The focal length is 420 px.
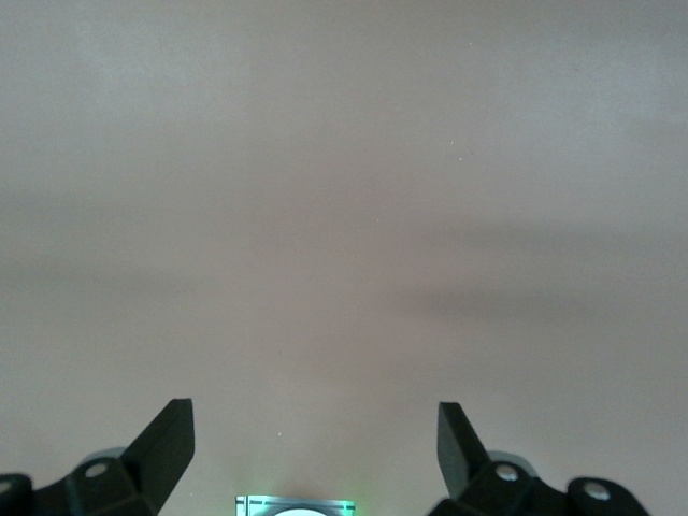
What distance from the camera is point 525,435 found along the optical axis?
630 millimetres

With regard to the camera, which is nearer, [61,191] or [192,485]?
[61,191]

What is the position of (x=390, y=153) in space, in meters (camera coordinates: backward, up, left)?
(-0.507, 0.130, -0.054)

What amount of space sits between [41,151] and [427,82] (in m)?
0.475

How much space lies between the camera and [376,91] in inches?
19.16

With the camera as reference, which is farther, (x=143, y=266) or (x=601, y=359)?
(x=601, y=359)

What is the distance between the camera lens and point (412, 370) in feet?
1.955

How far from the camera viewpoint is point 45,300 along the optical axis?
563 mm

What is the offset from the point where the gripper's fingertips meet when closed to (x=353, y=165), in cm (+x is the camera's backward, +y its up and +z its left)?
(-34.7, 17.6, -1.9)

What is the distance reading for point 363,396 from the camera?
0.609 metres

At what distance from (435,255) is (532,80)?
0.236 m

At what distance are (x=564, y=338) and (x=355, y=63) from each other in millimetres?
461

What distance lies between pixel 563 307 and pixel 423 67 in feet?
1.208

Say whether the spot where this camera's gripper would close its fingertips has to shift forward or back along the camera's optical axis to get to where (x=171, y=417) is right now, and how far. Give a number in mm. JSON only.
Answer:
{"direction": "back", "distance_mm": 31}

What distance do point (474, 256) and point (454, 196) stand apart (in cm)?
8.6

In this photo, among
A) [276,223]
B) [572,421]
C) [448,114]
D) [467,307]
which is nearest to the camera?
[448,114]

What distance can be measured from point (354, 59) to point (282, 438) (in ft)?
1.757

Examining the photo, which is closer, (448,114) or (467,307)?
(448,114)

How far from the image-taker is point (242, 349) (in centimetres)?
58.6

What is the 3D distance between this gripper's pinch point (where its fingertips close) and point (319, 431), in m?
0.506

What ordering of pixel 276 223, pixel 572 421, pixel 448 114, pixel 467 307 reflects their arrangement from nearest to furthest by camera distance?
pixel 448 114 < pixel 276 223 < pixel 467 307 < pixel 572 421

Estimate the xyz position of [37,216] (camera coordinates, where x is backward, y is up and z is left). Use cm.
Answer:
(-52.9, 5.5, 39.8)

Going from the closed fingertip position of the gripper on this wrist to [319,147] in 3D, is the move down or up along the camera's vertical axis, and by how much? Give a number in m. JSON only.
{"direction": "up", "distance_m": 0.195}

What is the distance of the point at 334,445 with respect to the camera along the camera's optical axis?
63.5 cm

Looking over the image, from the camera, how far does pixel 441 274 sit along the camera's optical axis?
1.817ft

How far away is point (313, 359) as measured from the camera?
23.26 inches

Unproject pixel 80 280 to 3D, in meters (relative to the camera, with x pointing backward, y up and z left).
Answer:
(-0.555, -0.027, 0.358)
